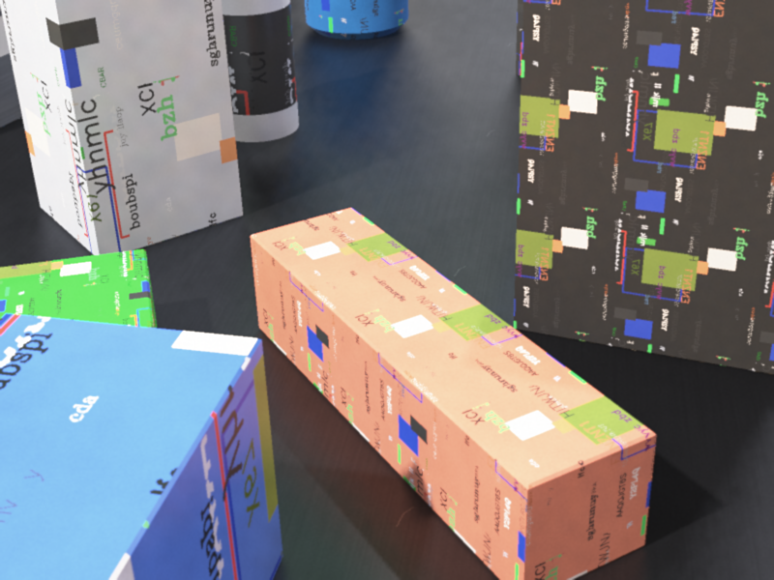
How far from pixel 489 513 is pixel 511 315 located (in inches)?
5.55

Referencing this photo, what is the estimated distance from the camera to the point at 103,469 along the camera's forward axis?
0.800ft

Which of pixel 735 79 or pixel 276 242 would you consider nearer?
pixel 735 79

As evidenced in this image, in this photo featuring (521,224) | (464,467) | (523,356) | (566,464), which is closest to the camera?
(566,464)

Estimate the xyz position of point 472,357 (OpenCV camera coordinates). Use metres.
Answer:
(0.026, 0.020, 0.340)

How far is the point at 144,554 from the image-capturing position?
22.8 centimetres

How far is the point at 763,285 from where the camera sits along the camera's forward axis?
38.4 cm

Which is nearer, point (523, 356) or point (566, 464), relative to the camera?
point (566, 464)

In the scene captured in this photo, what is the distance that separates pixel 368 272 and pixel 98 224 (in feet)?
0.49

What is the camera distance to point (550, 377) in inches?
12.97

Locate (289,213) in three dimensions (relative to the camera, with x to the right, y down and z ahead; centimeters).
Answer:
(-4.5, -3.6, 52.5)

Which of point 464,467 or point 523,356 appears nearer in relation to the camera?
point 464,467

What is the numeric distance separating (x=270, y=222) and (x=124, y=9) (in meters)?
0.12

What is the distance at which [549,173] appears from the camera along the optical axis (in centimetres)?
39.4

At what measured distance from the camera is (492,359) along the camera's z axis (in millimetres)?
339

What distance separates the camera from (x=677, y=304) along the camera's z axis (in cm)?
39.9

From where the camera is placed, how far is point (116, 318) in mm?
385

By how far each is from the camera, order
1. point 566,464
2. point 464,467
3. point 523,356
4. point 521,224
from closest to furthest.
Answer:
point 566,464, point 464,467, point 523,356, point 521,224

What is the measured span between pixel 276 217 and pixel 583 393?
23.5 cm

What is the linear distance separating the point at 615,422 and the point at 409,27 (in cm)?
51.5

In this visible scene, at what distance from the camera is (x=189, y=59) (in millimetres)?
476

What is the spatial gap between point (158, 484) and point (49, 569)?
0.03 meters

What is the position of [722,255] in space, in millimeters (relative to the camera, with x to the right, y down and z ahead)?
(113, -12, 384)
